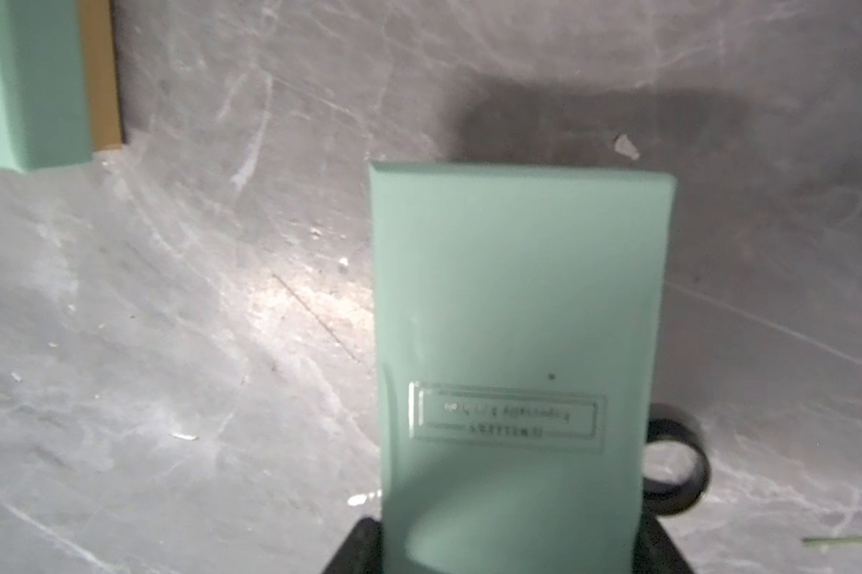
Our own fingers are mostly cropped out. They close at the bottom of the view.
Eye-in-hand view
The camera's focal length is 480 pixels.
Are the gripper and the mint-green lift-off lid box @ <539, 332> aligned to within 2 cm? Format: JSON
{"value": false}

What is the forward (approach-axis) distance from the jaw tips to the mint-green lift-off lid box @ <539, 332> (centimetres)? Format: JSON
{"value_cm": 0.5}

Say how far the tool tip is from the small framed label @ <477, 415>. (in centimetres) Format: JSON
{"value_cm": 3.0}

